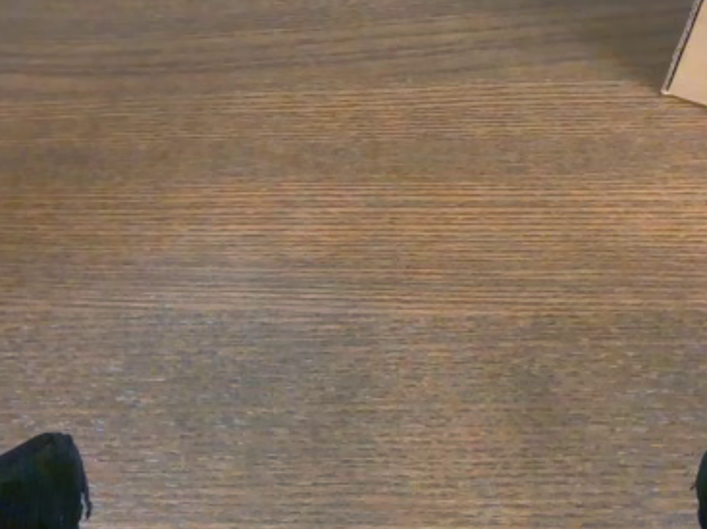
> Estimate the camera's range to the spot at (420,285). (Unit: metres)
0.203 m.
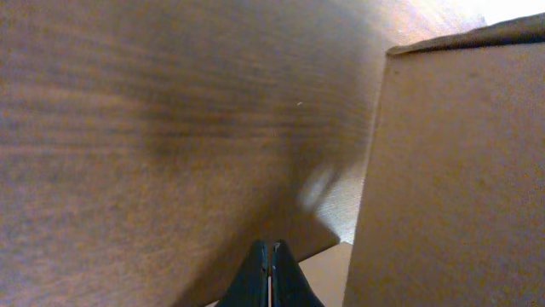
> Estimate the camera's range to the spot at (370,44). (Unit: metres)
0.243 m.
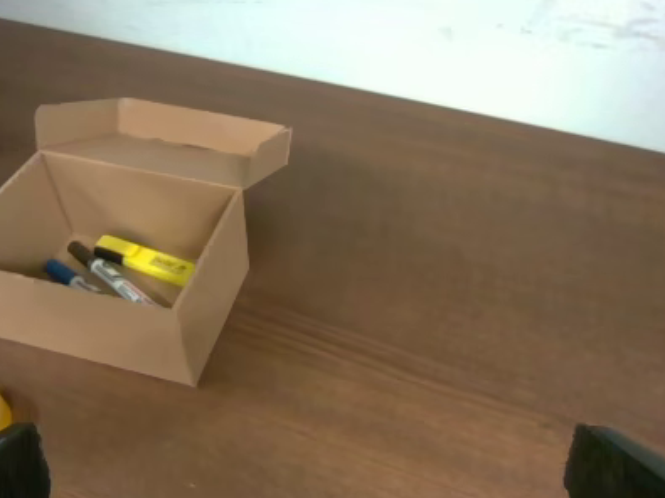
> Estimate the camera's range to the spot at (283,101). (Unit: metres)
0.727 m.
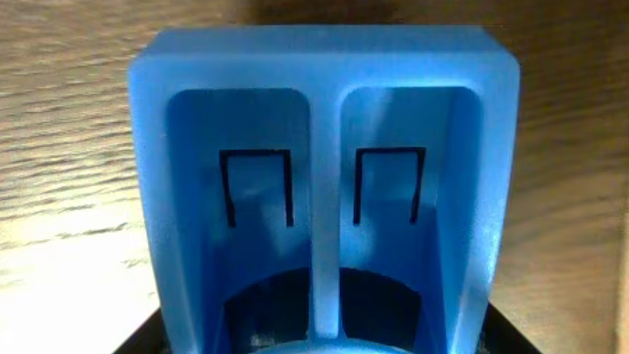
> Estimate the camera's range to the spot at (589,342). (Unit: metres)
0.129 m.
